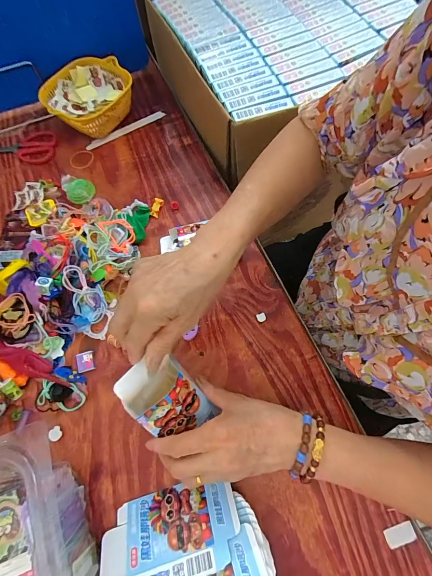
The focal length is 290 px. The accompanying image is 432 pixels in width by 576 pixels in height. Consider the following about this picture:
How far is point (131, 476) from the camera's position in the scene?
34.7 cm

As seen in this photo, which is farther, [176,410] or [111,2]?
[111,2]

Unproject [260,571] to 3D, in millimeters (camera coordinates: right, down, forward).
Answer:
(43, 271, 277)

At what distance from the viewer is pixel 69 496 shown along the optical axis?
30.7 cm

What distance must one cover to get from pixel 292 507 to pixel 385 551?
101 millimetres

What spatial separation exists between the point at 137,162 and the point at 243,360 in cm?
40.1

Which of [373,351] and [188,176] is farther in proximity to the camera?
[188,176]

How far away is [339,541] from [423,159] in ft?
1.25

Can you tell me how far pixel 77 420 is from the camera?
0.37 m

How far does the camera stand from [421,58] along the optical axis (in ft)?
0.64

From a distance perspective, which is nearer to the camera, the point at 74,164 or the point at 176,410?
the point at 176,410

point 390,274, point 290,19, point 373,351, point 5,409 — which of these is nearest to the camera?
point 390,274

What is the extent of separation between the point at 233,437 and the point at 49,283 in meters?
0.32

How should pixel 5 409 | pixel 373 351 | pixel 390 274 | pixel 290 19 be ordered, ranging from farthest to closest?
1. pixel 290 19
2. pixel 5 409
3. pixel 373 351
4. pixel 390 274

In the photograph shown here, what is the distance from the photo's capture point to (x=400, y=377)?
0.828ft

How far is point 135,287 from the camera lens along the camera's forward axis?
0.26 metres

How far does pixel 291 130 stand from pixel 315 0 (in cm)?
35.7

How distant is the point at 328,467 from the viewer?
10.53 inches

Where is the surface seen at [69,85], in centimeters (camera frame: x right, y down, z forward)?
(-28.1, -38.9, 55.7)

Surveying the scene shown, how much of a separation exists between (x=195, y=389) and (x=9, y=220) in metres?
0.44

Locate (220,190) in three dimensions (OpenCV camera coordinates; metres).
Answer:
(0.008, -0.167, 0.500)

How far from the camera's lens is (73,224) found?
44.4 cm

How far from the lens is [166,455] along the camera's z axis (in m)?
0.28
